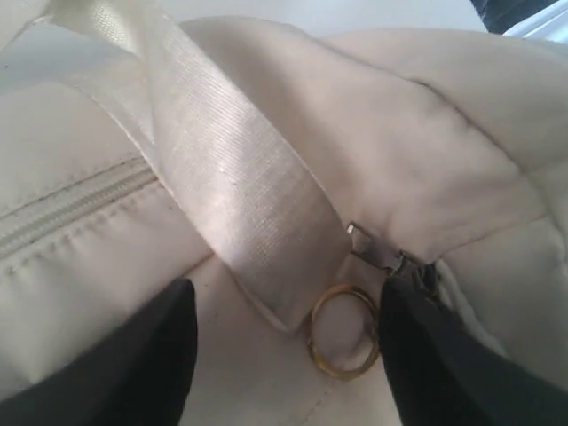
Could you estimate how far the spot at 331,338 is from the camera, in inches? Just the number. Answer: 6.0
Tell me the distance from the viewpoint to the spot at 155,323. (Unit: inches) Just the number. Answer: 3.5
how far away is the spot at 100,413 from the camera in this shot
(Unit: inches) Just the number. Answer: 2.4
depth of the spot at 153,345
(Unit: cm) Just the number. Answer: 8.3
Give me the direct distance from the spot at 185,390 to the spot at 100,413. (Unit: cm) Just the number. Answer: 4.6
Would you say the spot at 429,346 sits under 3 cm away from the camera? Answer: No
